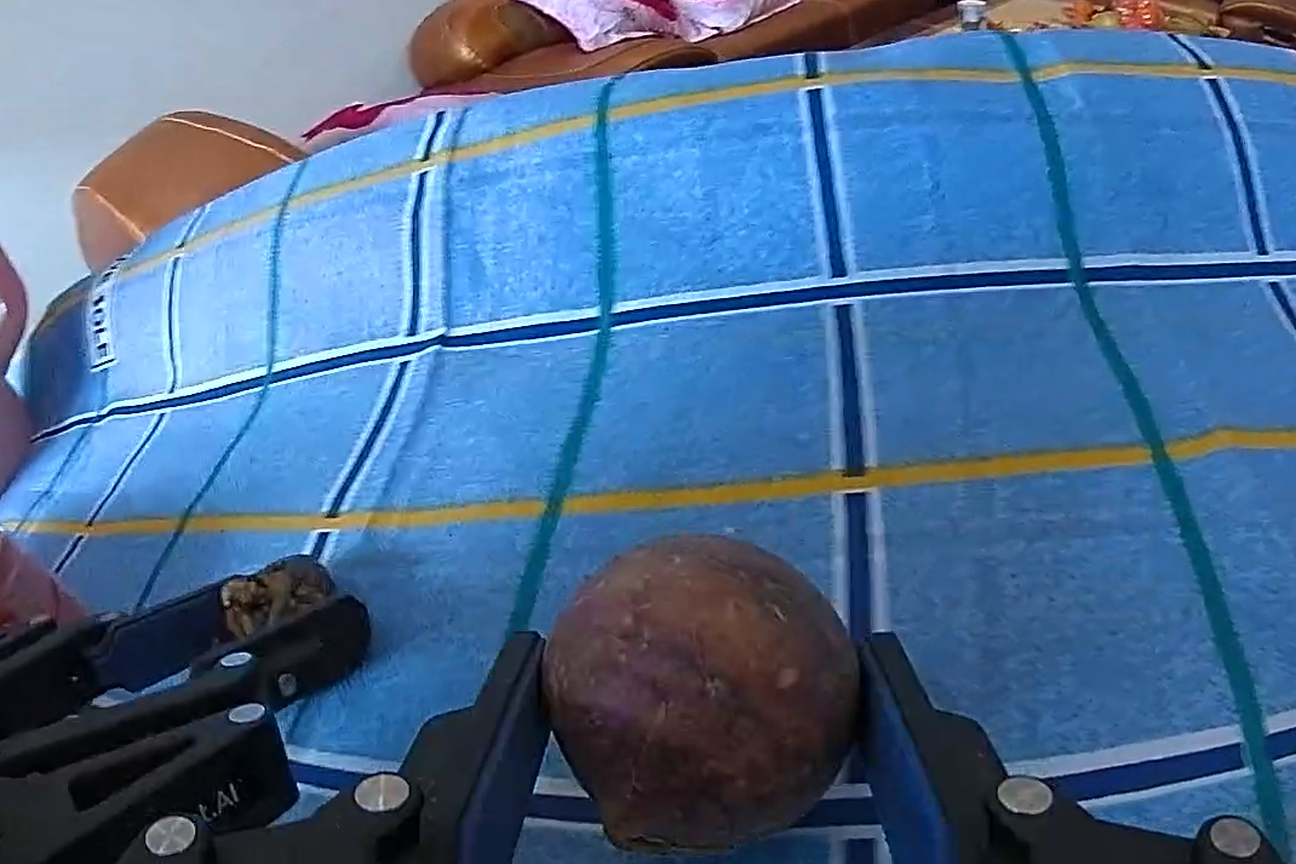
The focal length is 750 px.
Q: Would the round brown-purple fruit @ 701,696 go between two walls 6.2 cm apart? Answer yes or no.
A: yes
